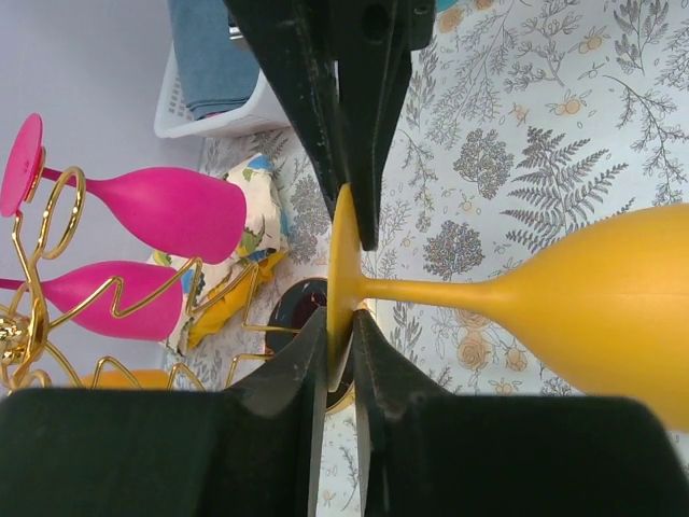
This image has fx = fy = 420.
How far does the flower-printed table cover located at (542,129) sit to either side of the jaws, in inches?
Right 7.1 inches.
How far forward must the end effector still travel before its fingertips draw level with the white slotted basket located at (262,113), in inches?
About 15.4 inches.
Left of the end effector or right of it, where's the white slotted basket located at (262,113)?
Left.
How far to go forward till I'm level with the flower-printed table cover located at (542,129), in inches?
About 9.8 inches.
